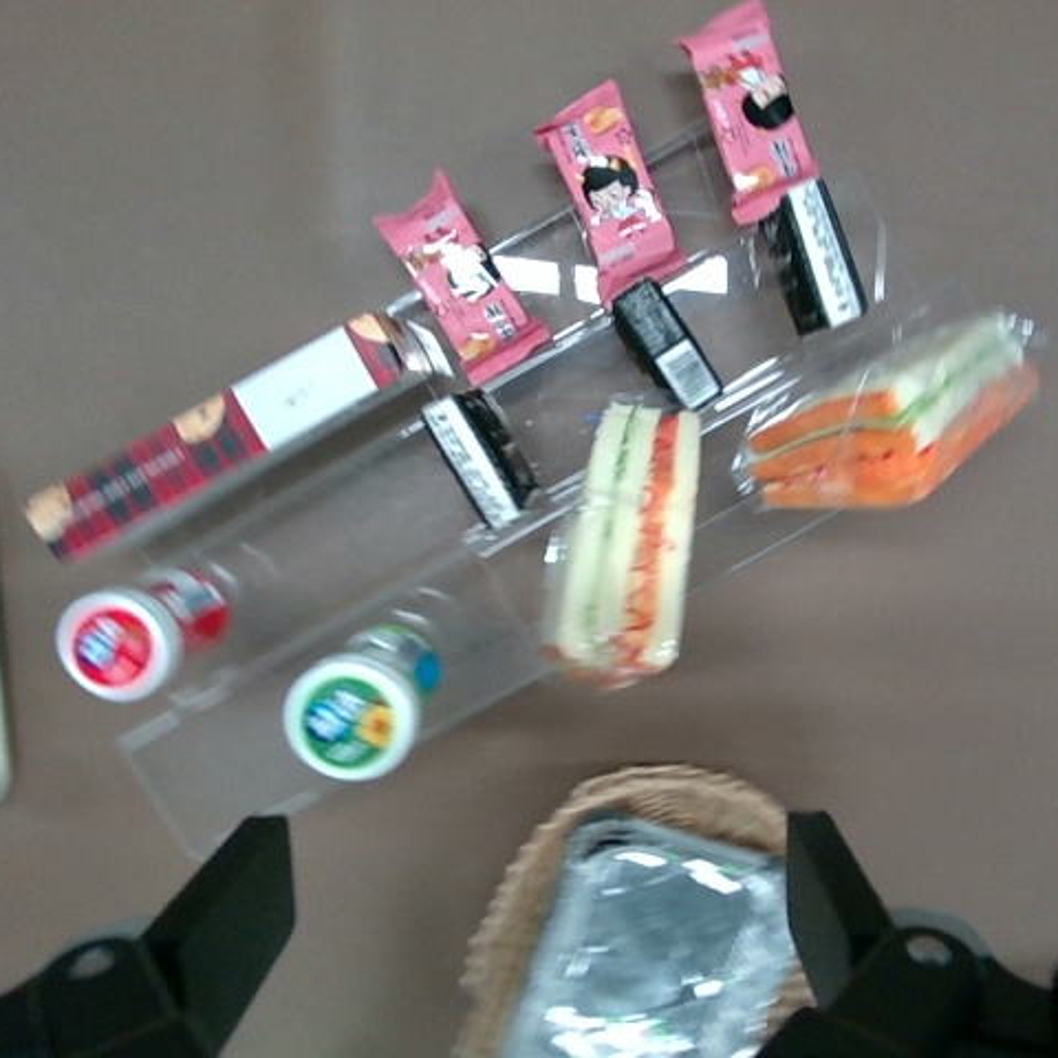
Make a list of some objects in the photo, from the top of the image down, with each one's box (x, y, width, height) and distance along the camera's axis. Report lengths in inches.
1. pink snack packet: [679, 0, 141, 225], 20.0 in
2. pink snack packet: [536, 82, 149, 224], 19.9 in
3. clear acrylic display stand: [119, 123, 767, 732], 23.5 in
4. pink snack packet: [375, 170, 174, 216], 20.3 in
5. black snack package: [760, 179, 108, 156], 17.4 in
6. black snack package: [613, 278, 110, 132], 17.4 in
7. wrapped sandwich: [738, 313, 300, 196], 13.5 in
8. black snack package: [421, 390, 117, 139], 17.7 in
9. wrapped sandwich: [544, 401, 155, 287], 14.7 in
10. wicker basket: [454, 765, 357, 293], 23.6 in
11. clear silver plastic package: [503, 813, 293, 245], 22.4 in

